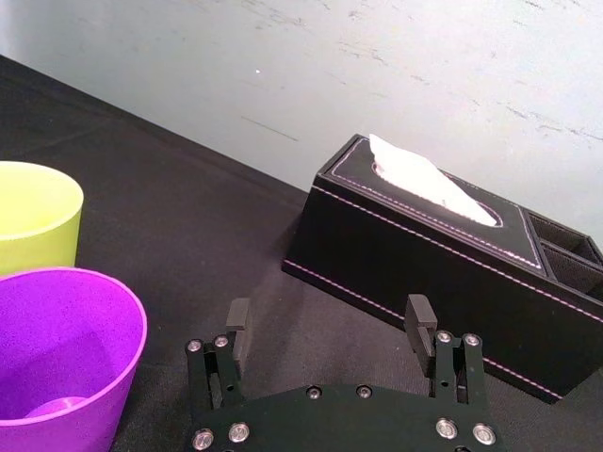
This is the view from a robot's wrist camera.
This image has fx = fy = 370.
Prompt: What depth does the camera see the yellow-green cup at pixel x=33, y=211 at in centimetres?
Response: Approx. 20.6 centimeters.

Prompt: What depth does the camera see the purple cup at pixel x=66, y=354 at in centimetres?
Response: Approx. 16.9 centimeters.

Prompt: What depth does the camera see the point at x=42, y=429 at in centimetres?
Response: Approx. 10.9 centimeters.

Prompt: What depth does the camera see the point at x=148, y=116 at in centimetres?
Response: Approx. 77.3 centimeters.

